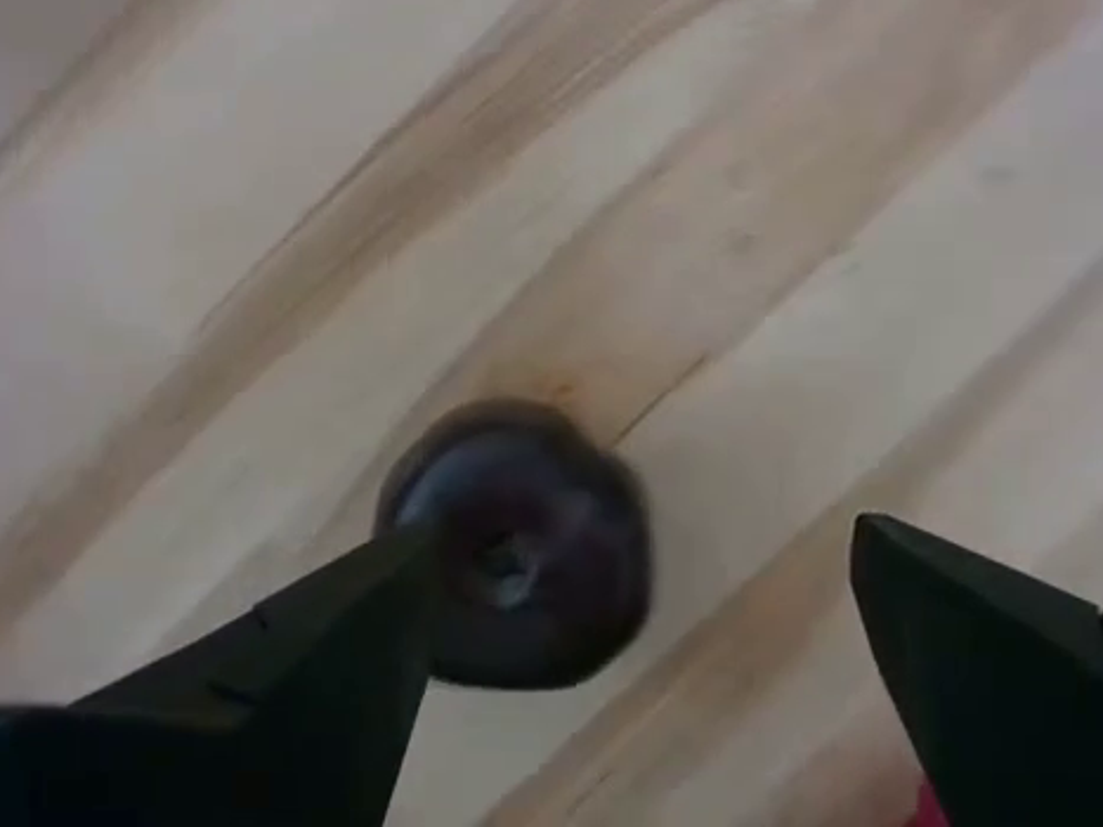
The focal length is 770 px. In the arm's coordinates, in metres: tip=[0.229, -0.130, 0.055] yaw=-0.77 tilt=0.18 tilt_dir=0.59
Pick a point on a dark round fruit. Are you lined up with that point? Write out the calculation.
Dark round fruit: at (525, 499)
Where the gripper would land: (630, 478)
Error right in the image: about -0.019 m
Error up in the image: about 0.000 m
Image right, in the arm's axes = (cos(yaw), sin(yaw)) = (cos(-0.77), sin(-0.77)) = (0.718, -0.696)
Image up, in the arm's axes = (-sin(yaw), cos(yaw)) = (0.696, 0.718)
Move = error right * image right + error up * image up = -0.019 * (0.718, -0.696) + 0.000 * (0.696, 0.718) = (-0.014, 0.013) m
New position = tip + move = (0.229, -0.130) + (-0.014, 0.013) = (0.215, -0.117) m
Distance to move = sqrt((-0.014)^2 + 0.013^2) = 0.019 m
Lined up (within 0.02 m)? 0.019 < 0.02, so yes
